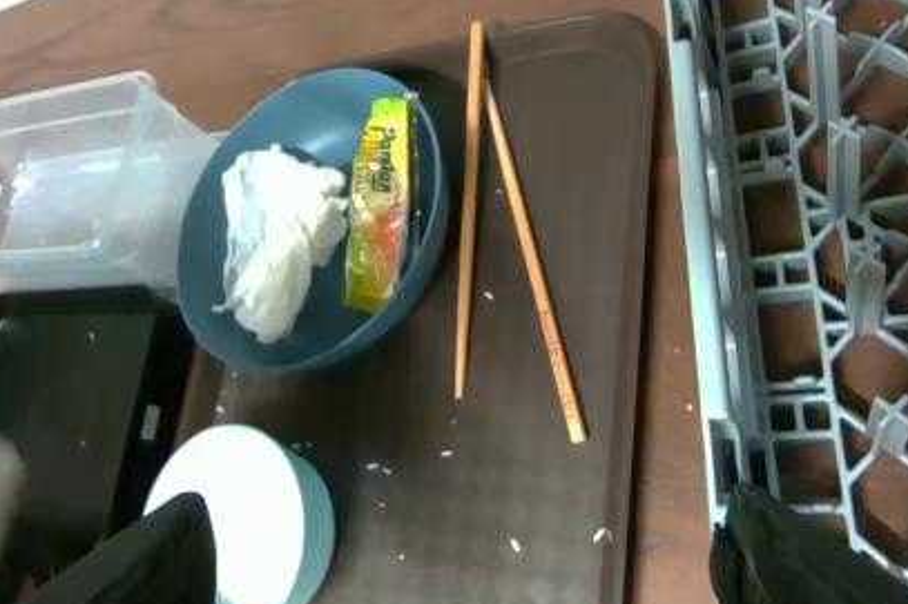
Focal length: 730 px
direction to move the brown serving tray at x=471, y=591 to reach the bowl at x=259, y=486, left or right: left
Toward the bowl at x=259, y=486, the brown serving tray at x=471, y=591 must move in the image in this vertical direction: up.
